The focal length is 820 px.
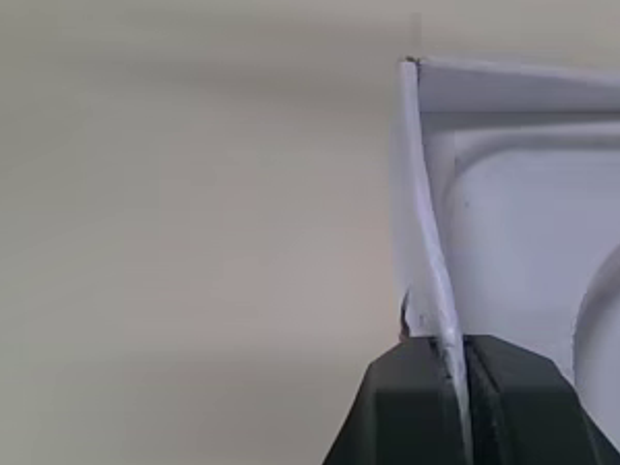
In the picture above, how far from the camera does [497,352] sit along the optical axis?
0.271 ft

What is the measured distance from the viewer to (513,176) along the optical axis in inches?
4.56

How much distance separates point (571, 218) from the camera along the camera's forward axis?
0.373 ft

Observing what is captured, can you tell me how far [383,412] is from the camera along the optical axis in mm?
73

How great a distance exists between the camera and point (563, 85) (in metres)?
0.117

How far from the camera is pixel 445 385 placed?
0.254ft

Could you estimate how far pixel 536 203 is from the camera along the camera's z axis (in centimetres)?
11.4

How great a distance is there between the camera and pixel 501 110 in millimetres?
116

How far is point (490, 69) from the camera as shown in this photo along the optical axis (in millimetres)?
113
